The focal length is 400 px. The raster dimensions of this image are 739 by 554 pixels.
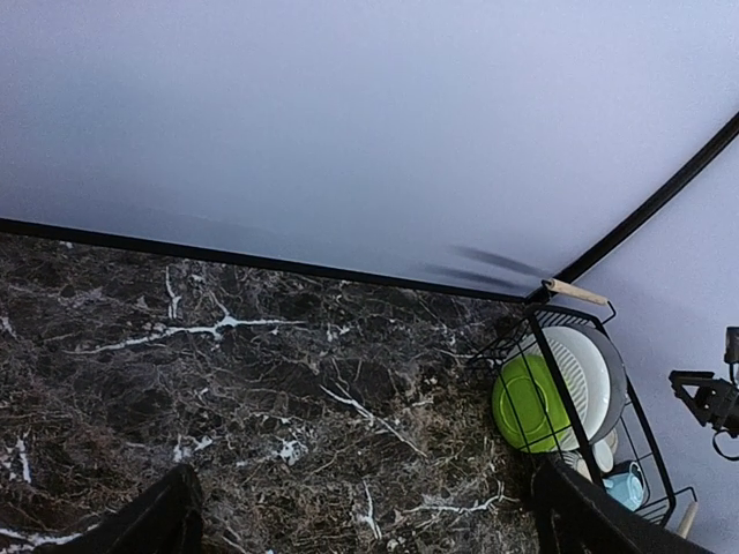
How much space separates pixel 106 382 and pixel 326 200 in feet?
1.09

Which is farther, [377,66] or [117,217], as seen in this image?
[117,217]

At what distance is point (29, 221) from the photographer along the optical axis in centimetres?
35.6

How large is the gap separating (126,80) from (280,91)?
15.0cm

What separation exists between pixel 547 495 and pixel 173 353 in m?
0.38

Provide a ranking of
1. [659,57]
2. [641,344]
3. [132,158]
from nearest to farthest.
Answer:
[132,158]
[659,57]
[641,344]

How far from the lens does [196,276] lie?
451 mm

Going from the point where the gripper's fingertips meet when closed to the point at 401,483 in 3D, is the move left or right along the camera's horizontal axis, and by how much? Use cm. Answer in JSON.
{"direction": "right", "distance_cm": 4.7}

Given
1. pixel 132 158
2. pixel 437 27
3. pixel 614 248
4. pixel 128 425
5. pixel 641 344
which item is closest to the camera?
pixel 128 425

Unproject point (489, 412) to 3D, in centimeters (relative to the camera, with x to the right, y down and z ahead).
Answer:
(21.0, 21.8, 59.7)

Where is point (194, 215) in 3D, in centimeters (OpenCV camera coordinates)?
(-20.0, -7.6, 44.7)

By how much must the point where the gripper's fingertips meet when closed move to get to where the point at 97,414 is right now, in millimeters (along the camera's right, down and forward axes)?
(-243, 71, 201)

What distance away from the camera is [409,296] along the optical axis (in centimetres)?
66.3

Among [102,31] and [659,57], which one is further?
[659,57]

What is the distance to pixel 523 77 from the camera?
1.327 feet

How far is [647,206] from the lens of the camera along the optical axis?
0.74 meters

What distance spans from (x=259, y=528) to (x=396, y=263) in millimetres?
462

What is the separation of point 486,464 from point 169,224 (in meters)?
0.55

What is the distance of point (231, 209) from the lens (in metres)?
0.46

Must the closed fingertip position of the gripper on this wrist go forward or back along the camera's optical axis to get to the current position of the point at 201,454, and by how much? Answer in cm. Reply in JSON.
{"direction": "forward", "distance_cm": 24.0}

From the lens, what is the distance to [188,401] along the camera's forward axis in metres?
0.36

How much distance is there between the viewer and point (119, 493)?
26.5 cm

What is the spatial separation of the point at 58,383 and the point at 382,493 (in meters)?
0.36

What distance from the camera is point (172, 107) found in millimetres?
327

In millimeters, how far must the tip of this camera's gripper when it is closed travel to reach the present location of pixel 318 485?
332

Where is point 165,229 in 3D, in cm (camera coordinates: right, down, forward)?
(-24.2, -6.1, 45.1)

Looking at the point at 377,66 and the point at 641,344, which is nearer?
the point at 377,66
